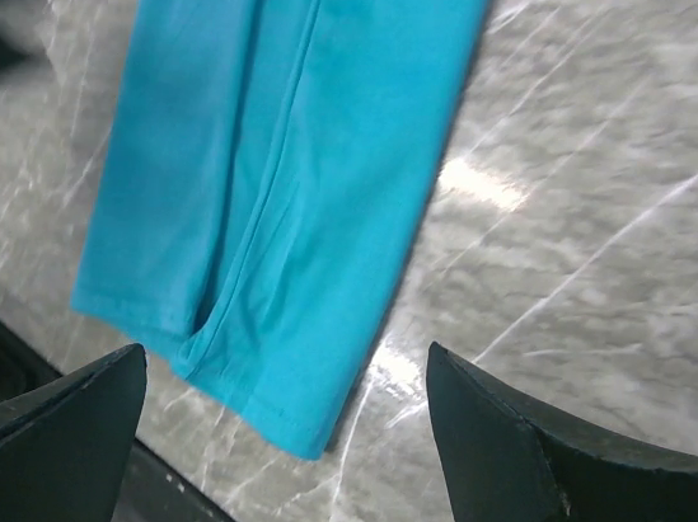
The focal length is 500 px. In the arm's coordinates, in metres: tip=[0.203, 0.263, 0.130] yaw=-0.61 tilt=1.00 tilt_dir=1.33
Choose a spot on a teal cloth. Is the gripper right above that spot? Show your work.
Teal cloth: pixel (284, 120)
Where the gripper would land: (412, 338)
Gap right in the picture ≈ -0.070 m
Gap up in the picture ≈ 0.121 m
Picture right, in the arm's axes = (cos(yaw), sin(yaw)) = (cos(-0.61), sin(-0.61)) = (0.820, -0.573)
Picture up, in the arm's axes = (-sin(yaw), cos(yaw)) = (0.573, 0.820)
Move = gap right × picture right + gap up × picture up = -0.070 × (0.820, -0.573) + 0.121 × (0.573, 0.820) = (0.012, 0.139) m
New position = tip + move = (0.203, 0.263) + (0.012, 0.139) = (0.215, 0.402) m
Distance to move = √(0.012² + 0.139²) = 0.140 m
Lined up (within 0.02 m)? 0.140 ≥ 0.02, so no
